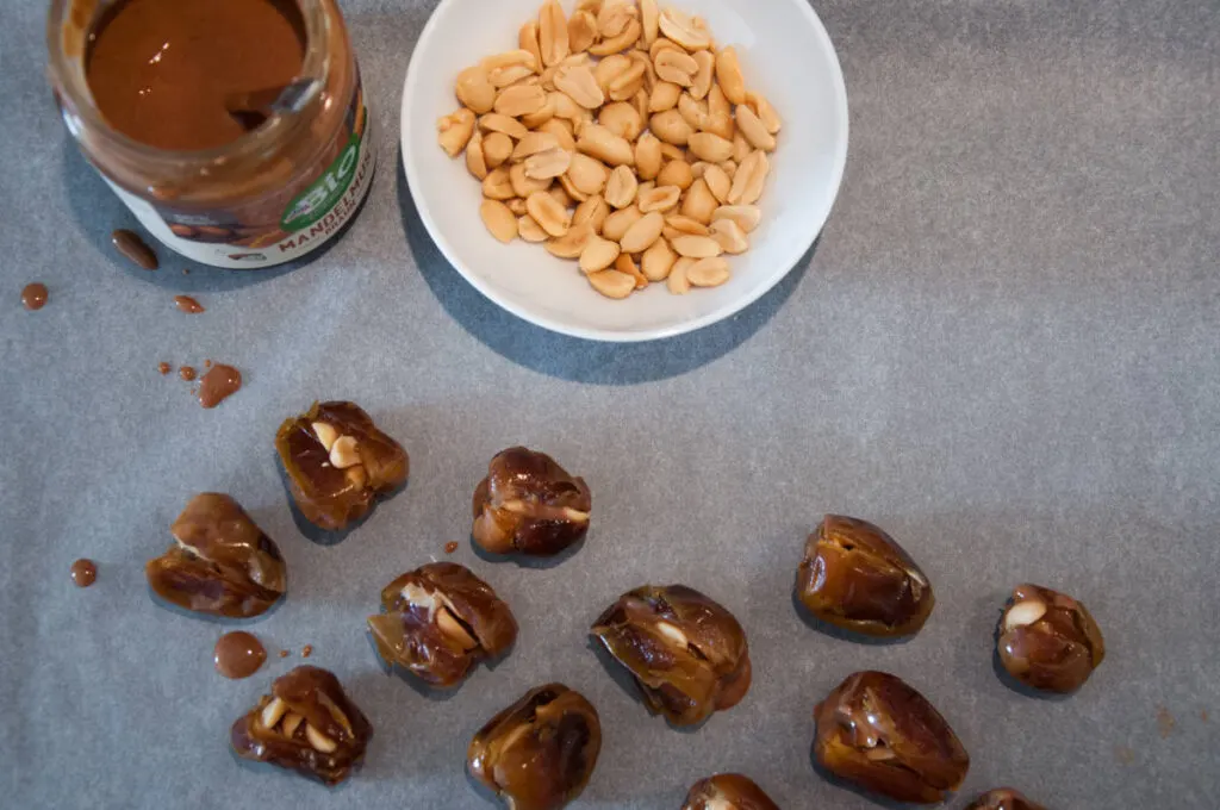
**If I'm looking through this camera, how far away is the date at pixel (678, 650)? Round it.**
0.44m

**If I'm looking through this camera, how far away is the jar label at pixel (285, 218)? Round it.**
0.43m

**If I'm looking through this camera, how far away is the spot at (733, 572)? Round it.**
0.46m

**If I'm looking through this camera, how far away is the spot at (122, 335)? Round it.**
0.47m

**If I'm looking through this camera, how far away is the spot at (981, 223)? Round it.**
0.48m

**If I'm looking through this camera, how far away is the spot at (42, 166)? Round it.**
0.47m

